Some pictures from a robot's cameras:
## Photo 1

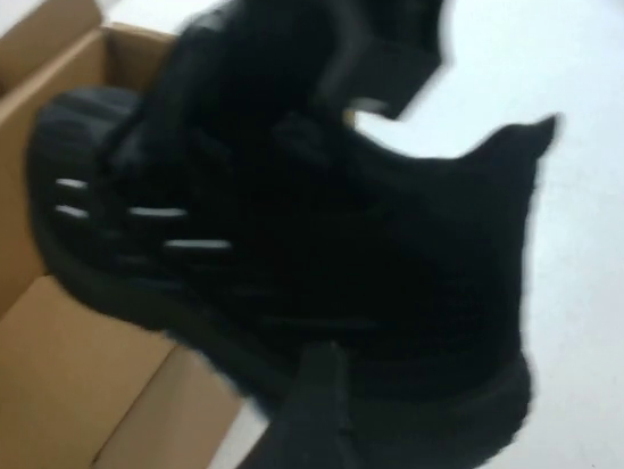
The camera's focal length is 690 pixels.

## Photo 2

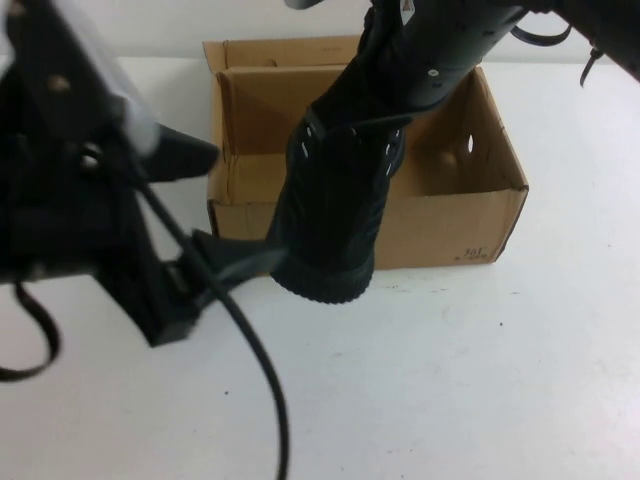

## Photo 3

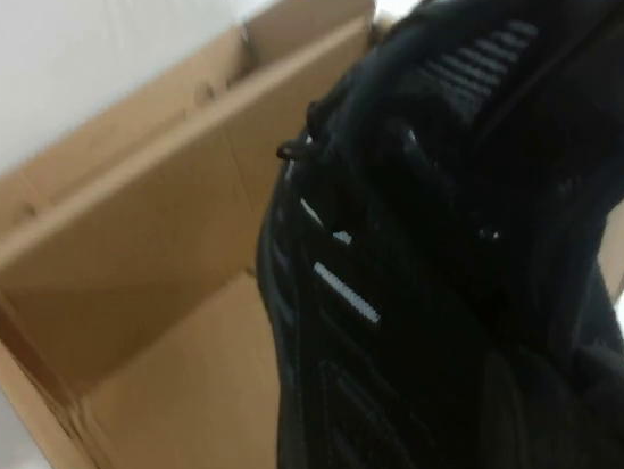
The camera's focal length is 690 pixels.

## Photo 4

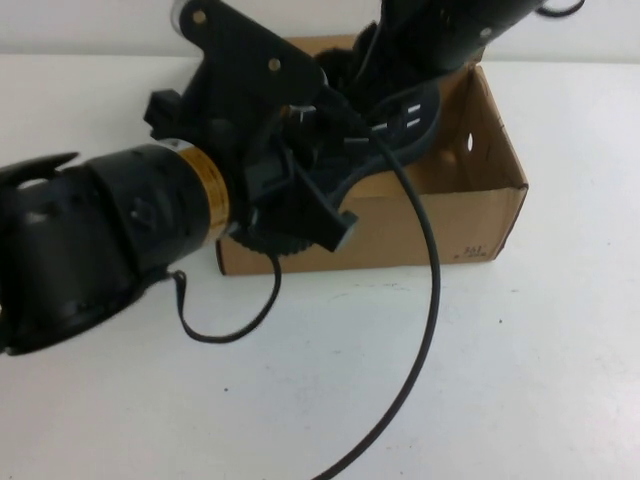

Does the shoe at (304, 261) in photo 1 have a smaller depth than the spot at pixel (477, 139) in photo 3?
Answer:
No.
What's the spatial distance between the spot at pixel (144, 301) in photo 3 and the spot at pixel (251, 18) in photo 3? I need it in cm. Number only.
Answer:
28.7
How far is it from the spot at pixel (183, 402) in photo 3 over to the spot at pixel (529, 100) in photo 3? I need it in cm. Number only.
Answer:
36.4
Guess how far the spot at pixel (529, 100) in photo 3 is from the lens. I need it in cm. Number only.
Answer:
11.3
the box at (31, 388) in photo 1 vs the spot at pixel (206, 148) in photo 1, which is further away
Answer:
box at (31, 388) in photo 1
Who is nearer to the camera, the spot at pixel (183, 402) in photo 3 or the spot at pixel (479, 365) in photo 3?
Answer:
spot at pixel (479, 365) in photo 3
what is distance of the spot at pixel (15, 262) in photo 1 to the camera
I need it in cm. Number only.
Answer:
49.8
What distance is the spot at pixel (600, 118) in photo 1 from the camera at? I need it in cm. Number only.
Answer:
60.4
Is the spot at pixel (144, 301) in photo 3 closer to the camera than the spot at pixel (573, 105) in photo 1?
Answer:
Yes.
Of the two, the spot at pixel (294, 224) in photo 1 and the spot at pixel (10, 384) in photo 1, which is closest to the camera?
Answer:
spot at pixel (294, 224) in photo 1
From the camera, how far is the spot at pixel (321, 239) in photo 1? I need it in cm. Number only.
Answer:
22.4
